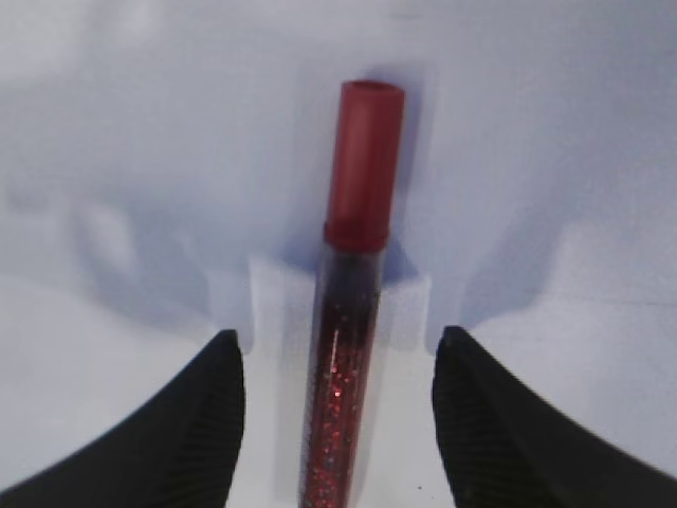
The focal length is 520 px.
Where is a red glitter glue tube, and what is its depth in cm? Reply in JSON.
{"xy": [372, 105], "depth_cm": 9.5}
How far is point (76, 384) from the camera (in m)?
0.144
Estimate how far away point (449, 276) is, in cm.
12.1
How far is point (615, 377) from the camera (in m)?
0.130
